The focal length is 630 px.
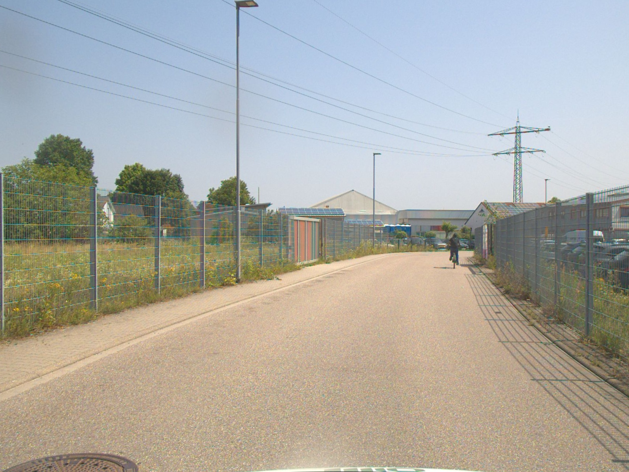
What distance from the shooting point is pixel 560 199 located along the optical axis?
38.2 feet

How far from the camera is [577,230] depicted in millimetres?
10205

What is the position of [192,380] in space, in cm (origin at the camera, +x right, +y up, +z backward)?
(-123, -139, -647)

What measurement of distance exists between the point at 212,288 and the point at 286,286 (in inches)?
96.4

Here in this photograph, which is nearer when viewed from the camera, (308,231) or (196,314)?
(196,314)

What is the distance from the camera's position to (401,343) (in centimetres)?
890

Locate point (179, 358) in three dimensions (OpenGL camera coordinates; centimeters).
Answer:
(-162, -140, -770)

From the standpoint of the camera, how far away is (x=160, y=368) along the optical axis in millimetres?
7143

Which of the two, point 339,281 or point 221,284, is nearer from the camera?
point 221,284

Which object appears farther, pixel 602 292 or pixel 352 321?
pixel 352 321

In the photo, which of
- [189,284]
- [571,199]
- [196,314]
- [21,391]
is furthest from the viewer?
[189,284]

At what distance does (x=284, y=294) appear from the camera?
15.4 meters

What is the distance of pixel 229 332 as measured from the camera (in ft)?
31.9

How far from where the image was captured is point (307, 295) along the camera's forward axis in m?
15.4

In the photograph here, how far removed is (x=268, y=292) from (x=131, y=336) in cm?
713

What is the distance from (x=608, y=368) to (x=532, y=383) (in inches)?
52.1

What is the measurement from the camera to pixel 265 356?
782 centimetres

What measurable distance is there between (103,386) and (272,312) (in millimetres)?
5917

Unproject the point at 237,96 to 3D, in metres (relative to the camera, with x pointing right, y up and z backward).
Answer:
(-2.16, 3.73, -17.90)

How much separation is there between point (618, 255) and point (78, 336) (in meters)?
7.32

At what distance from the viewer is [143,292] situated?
12.5 m

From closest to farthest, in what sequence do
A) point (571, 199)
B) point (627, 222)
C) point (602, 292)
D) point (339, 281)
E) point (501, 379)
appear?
1. point (501, 379)
2. point (627, 222)
3. point (602, 292)
4. point (571, 199)
5. point (339, 281)

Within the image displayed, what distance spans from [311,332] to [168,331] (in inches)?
85.1
